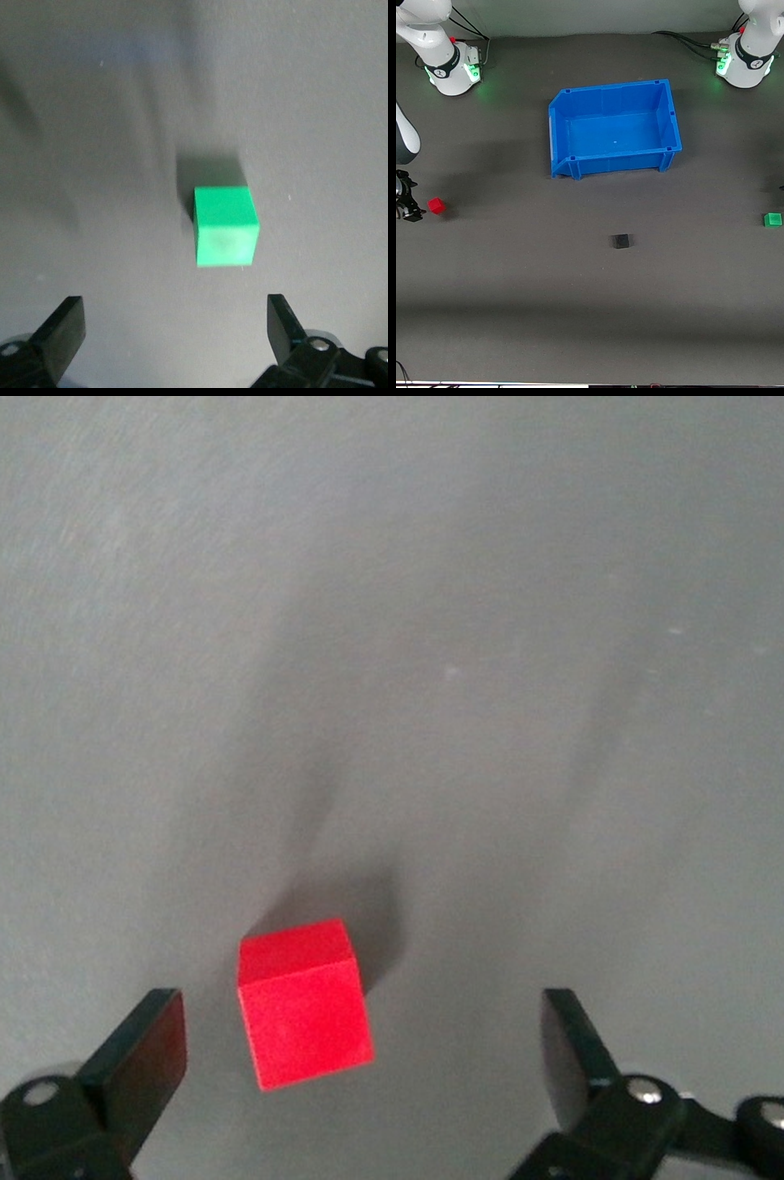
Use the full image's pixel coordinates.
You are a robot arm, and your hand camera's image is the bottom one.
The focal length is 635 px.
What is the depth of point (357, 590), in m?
0.20
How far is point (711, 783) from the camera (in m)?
0.24
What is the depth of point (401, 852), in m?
0.22
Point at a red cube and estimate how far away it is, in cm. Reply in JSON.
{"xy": [303, 1002], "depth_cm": 17.3}
